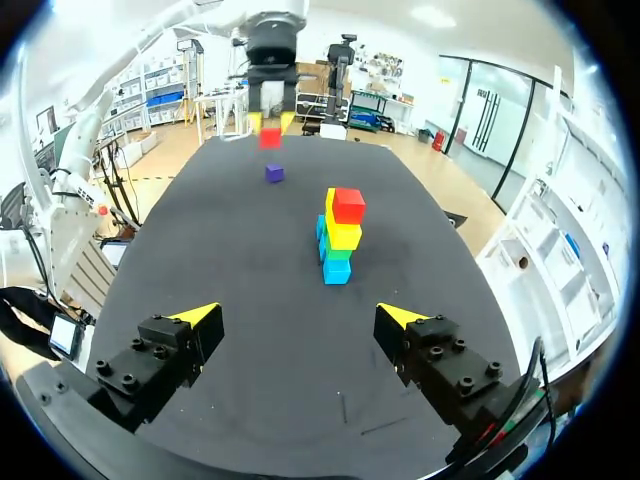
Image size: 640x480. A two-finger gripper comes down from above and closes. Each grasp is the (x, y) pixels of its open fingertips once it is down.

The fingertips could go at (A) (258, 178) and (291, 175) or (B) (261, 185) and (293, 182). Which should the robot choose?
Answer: A

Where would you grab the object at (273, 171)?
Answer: [[261, 175], [287, 176]]

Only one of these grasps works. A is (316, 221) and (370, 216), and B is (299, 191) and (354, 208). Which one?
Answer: A

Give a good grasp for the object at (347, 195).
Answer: [[318, 212], [366, 215]]

